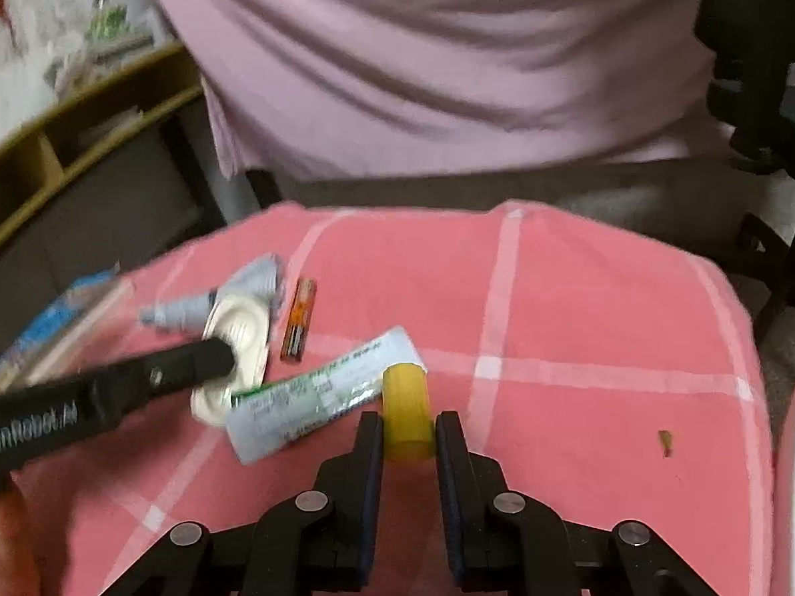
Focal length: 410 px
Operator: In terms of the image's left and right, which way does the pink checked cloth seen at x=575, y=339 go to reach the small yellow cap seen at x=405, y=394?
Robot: left
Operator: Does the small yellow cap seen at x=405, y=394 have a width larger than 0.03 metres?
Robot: no
